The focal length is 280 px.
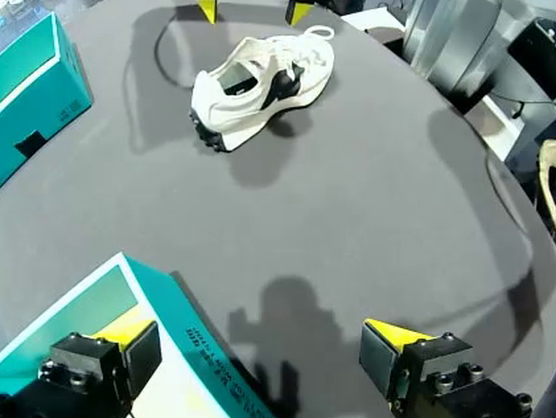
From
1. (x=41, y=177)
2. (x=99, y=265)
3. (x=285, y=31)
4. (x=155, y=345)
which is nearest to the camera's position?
(x=155, y=345)

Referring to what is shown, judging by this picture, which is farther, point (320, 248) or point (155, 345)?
point (320, 248)

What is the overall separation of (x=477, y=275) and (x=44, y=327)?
580mm

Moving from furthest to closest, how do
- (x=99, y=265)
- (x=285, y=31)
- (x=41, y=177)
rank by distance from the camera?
(x=285, y=31), (x=41, y=177), (x=99, y=265)

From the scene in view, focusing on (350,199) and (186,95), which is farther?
(186,95)

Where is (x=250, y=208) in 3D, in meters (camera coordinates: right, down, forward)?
(-0.038, -0.001, 0.382)

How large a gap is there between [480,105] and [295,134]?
34.04 inches

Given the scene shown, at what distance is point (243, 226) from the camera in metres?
0.372

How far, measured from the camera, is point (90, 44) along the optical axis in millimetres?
539

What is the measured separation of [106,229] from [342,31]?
634 mm

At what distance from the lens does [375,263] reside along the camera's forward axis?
14.17 inches

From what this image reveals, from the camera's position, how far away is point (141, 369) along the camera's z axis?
78 mm

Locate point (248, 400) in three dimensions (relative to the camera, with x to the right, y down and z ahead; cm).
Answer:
(-3.0, 20.1, 24.5)

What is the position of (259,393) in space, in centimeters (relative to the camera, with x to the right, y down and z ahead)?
(-2.3, 22.8, 29.3)

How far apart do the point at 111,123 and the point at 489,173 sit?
71.8 cm

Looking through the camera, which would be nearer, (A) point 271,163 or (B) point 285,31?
(A) point 271,163

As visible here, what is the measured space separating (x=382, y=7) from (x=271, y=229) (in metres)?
1.291

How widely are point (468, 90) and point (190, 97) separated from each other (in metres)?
0.883

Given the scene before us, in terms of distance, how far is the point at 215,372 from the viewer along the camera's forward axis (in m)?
0.227

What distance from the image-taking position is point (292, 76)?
390 millimetres

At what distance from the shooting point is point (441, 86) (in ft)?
2.495

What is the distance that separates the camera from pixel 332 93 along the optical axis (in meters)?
0.467

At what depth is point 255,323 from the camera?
327 millimetres
